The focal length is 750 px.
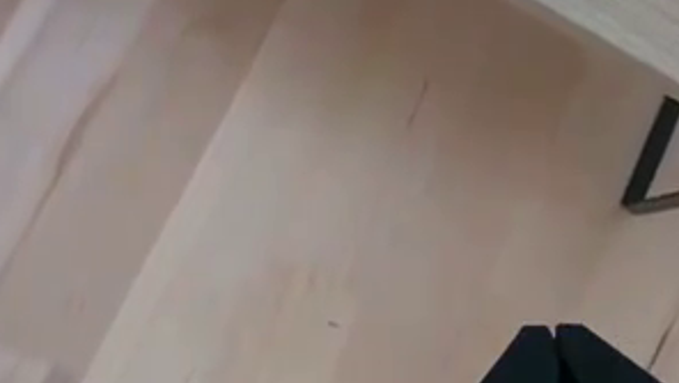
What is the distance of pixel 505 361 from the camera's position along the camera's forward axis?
88mm

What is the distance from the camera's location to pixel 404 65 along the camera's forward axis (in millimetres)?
357

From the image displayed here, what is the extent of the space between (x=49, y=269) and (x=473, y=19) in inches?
8.70

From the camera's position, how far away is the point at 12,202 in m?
0.340

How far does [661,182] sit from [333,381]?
7.52 inches

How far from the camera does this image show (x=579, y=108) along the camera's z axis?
1.185 ft

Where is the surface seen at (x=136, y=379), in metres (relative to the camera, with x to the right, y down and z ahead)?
(-0.085, 0.081, 0.335)

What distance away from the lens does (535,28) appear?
1.194 ft

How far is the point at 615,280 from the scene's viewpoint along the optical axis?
1.160ft

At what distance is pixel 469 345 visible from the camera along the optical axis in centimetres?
34.5

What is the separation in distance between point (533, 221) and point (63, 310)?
0.697ft

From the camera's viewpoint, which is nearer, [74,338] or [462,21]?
[74,338]

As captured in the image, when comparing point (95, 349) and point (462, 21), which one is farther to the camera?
point (462, 21)

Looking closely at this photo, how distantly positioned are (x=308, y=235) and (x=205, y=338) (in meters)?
0.063

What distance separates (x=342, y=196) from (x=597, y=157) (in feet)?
0.422

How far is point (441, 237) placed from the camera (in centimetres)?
35.0

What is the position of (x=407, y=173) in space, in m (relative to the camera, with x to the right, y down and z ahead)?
(0.033, -0.009, 0.352)

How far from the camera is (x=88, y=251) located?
0.340m

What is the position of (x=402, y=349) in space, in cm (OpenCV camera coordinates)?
(3.0, 7.4, 34.3)

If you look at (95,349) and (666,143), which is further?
(666,143)
